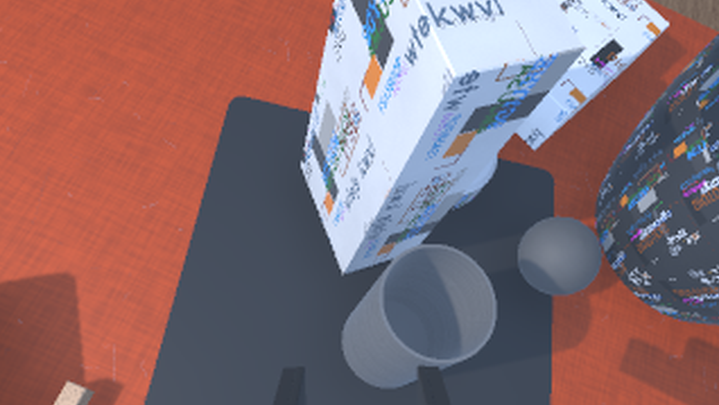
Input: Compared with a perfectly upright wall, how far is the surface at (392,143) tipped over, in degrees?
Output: Around 0 degrees
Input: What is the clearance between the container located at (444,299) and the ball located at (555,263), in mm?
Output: Around 79 mm
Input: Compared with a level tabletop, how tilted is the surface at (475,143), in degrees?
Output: Around 90 degrees
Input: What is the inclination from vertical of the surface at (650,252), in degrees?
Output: Around 13 degrees
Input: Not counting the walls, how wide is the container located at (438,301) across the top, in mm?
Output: Around 60 mm
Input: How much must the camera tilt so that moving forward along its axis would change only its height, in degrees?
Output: Around 28 degrees
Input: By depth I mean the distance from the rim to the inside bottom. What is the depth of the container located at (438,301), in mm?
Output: Around 109 mm
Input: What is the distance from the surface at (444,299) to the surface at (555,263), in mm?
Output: Around 90 mm
